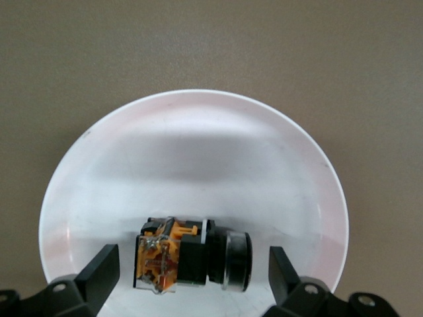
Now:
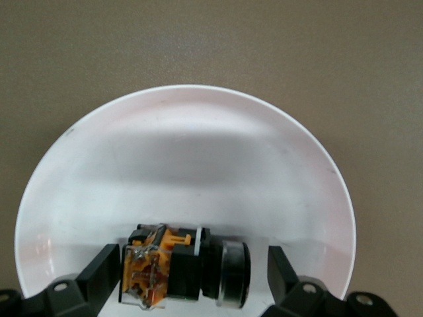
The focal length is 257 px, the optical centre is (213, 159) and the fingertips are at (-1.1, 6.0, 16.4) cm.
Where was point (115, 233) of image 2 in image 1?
[128, 226]
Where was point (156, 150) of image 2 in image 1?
[163, 149]
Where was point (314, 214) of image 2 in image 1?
[310, 205]
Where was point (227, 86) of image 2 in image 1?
[228, 90]
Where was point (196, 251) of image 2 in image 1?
[203, 240]
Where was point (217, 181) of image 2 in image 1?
[220, 176]
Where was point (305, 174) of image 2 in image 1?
[301, 169]
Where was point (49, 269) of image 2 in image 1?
[69, 259]
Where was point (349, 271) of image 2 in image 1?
[343, 257]
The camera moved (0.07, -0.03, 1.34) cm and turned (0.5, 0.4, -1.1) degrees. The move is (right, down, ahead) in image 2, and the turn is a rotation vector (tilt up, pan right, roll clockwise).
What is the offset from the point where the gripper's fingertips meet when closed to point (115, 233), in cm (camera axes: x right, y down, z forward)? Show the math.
Same point in image 1: (128, 226)
Lens distortion: small, but the parallax is too slight for a reliable depth
Depth by eye ≈ 15.5 cm
Right of the camera = (x - centre x) × depth / focal length = (115 - 213) × 15.5 / 257 = -5.9 cm
Down from the camera = (y - centre y) × depth / focal length = (233 - 159) × 15.5 / 257 = 4.5 cm
From the fingertips = (right, down, depth) - fingertips = (-5.9, 4.5, 15.5) - (-1.1, 6.0, 16.4) = (-4.8, -1.5, -0.9) cm
Would the fingertips close on that exact spot? maybe
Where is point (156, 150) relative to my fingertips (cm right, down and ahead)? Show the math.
Same point in image 1: (163, 149)
Lens distortion: small
Without the rotation = (163, 149) rotated by (-0.5, -0.4, 1.1) degrees = (161, 150)
Disparity in x = 161 - 156 = 5 px, too small to triangulate
Depth by eye ≈ 14.7 cm
Right of the camera = (x - centre x) × depth / focal length = (156 - 213) × 14.7 / 257 = -3.3 cm
Down from the camera = (y - centre y) × depth / focal length = (150 - 159) × 14.7 / 257 = -0.5 cm
From the fingertips = (right, down, depth) - fingertips = (-3.3, -0.5, 14.7) - (-1.1, 6.0, 16.4) = (-2.2, -6.5, -1.7) cm
Would the fingertips close on that exact spot? no
